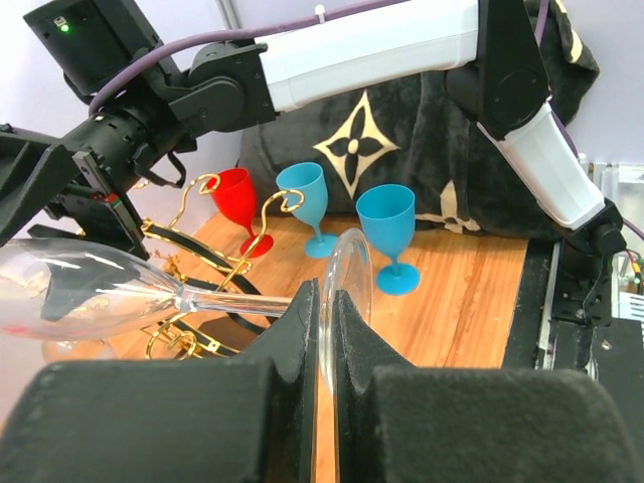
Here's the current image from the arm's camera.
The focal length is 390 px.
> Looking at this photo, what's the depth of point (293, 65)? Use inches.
12.2 in
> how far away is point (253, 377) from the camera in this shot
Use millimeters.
34 mm
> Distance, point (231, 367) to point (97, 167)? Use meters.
0.267 m
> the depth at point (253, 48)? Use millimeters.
299 mm
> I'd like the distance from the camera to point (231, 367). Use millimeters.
34 mm
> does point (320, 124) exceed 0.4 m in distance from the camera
yes
